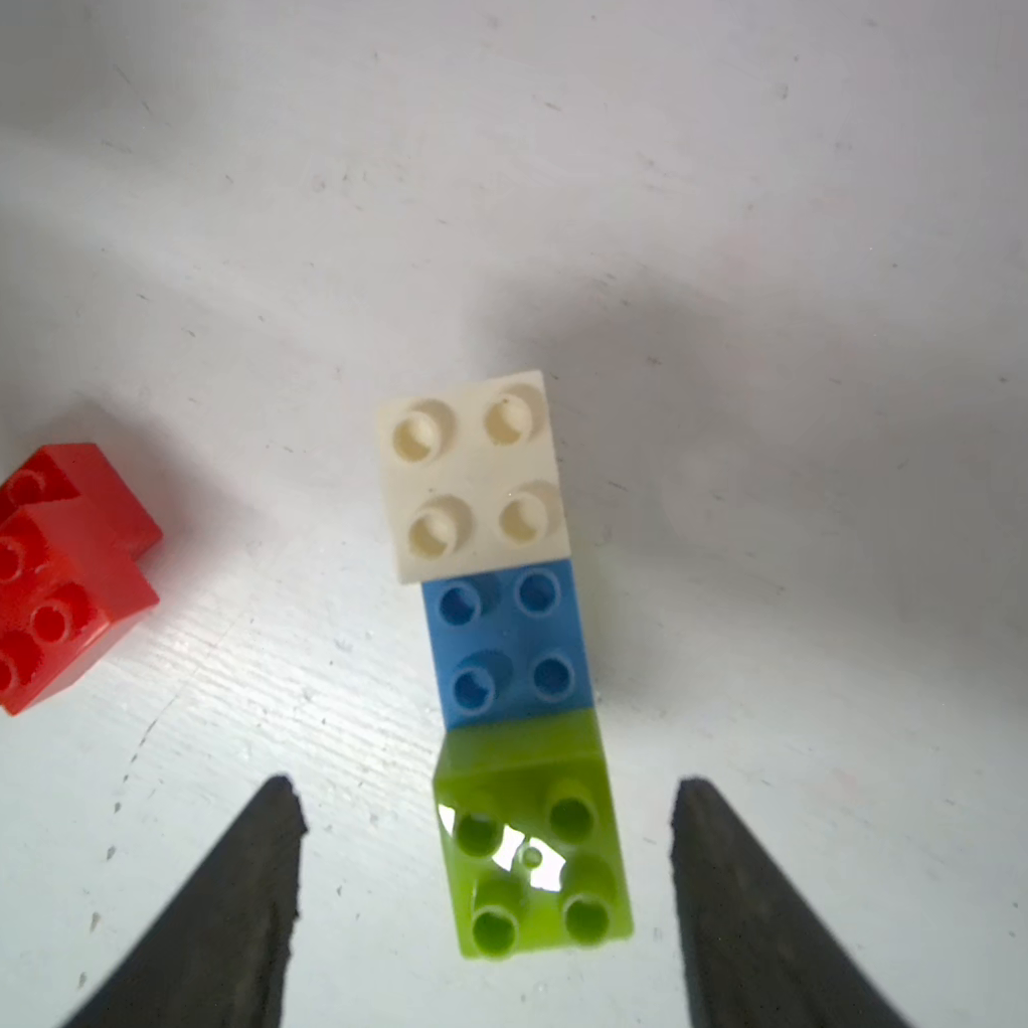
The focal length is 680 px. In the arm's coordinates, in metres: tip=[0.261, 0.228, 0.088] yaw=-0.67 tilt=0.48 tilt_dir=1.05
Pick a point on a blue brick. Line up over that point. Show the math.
Blue brick: at (507, 635)
Where the gripper would land: (487, 723)
Offset right in the image ≈ 0.003 m
Offset up in the image ≈ 0.012 m
Image right, in the arm's axes = (cos(yaw), sin(yaw)) = (cos(-0.67), sin(-0.67)) = (0.784, -0.621)
Image up, in the arm's axes = (-sin(yaw), cos(yaw)) = (0.621, 0.784)
Move = offset right × image right + offset up × image up = 0.003 × (0.784, -0.621) + 0.012 × (0.621, 0.784) = (0.010, 0.008) m
Target = tip + move = (0.261, 0.228) + (0.010, 0.008) = (0.271, 0.236) m
Distance to move = √(0.010² + 0.008²) = 0.013 m
Lined up before the move (within 0.02 m)? 0.013 < 0.02, so yes
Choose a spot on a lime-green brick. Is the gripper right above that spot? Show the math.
Lime-green brick: at (527, 824)
Where the gripper would land: (487, 723)
Offset right in the image ≈ 0.007 m
Offset up in the image ≈ -0.012 m
Image right, in the arm's axes = (cos(yaw), sin(yaw)) = (cos(-0.67), sin(-0.67)) = (0.784, -0.621)
Image up, in the arm's axes = (-sin(yaw), cos(yaw)) = (0.621, 0.784)
Move = offset right × image right + offset up × image up = 0.007 × (0.784, -0.621) + (-0.012) × (0.621, 0.784) = (-0.002, -0.014) m
Target = tip + move = (0.261, 0.228) + (-0.002, -0.014) = (0.259, 0.214) m
Distance to move = √((-0.002)² + (-0.014)²) = 0.014 m
Lined up (within 0.02 m)? 0.014 < 0.02, so yes
